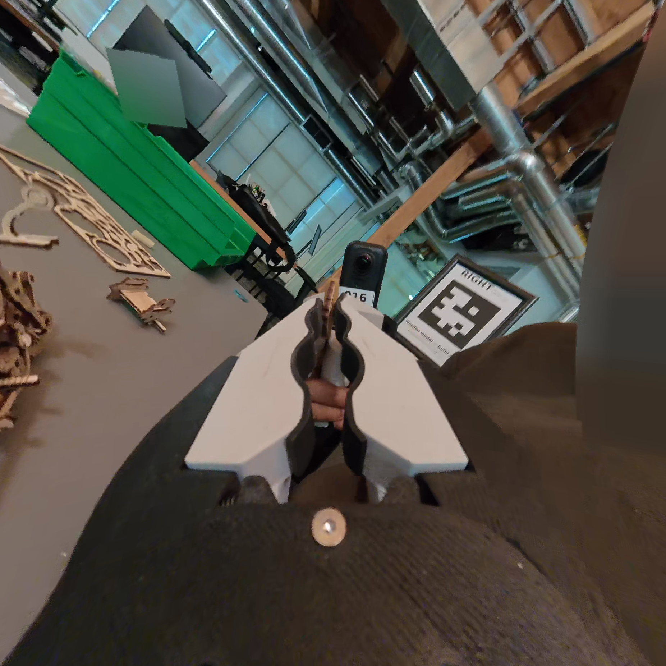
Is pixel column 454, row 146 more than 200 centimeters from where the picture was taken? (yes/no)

yes

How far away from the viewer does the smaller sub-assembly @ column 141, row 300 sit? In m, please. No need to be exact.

0.25 meters

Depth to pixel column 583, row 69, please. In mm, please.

1922 millimeters

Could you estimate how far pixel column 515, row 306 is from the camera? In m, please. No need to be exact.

0.74 meters

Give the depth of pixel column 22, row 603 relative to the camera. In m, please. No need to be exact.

0.09 meters

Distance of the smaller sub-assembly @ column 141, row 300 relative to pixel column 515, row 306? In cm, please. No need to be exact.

80 centimeters

